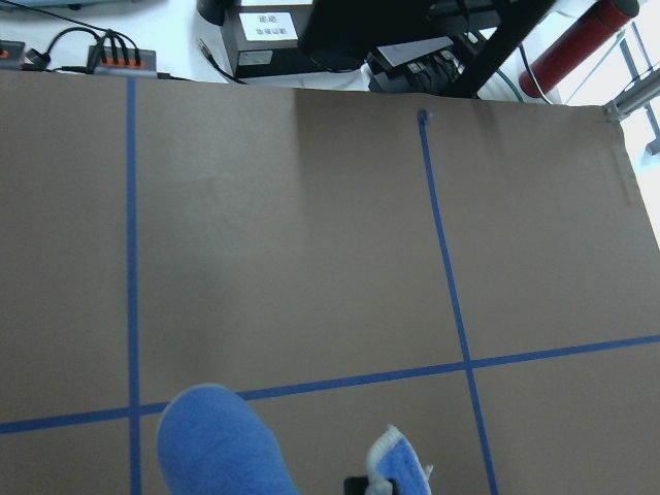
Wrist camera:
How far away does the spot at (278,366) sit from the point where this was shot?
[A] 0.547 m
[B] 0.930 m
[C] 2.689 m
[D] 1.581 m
[A] 0.547 m
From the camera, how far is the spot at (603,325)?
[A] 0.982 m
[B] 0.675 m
[B] 0.675 m
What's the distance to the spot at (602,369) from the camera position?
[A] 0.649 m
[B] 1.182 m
[A] 0.649 m
